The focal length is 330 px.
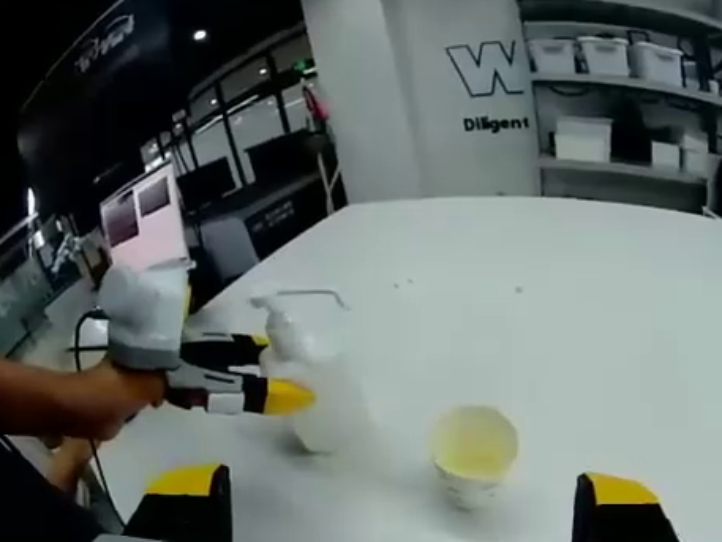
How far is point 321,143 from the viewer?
2681 millimetres

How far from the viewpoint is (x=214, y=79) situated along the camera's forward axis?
3.57m

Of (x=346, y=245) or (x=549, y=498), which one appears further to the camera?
(x=346, y=245)

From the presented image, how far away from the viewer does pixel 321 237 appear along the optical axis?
1053 mm

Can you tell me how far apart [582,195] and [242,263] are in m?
2.68

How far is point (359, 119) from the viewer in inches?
101.93

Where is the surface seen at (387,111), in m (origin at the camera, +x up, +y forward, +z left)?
(1.294, 2.470, -0.190)

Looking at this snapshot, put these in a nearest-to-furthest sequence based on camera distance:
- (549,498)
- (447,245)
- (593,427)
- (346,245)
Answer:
(549,498) → (593,427) → (447,245) → (346,245)

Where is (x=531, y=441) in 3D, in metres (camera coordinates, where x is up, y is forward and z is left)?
(-0.169, 0.274, -0.172)

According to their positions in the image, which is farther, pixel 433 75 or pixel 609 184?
pixel 433 75

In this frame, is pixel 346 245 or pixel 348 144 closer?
pixel 346 245

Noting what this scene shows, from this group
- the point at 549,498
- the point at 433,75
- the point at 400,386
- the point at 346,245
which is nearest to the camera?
the point at 549,498

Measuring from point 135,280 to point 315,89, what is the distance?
302.6 centimetres

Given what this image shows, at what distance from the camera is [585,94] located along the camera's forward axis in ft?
6.10

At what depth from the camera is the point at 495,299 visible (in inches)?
20.41

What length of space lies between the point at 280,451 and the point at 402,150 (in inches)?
100.74

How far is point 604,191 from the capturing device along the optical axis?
204.1 centimetres

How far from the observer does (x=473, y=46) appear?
214.1 centimetres

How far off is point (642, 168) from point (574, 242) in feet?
5.78

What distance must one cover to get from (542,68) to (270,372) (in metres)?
2.23

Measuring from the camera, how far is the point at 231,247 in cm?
243.3

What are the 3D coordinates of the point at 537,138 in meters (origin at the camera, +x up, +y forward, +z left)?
(1.060, 2.144, -1.297)

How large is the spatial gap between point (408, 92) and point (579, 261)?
7.824ft
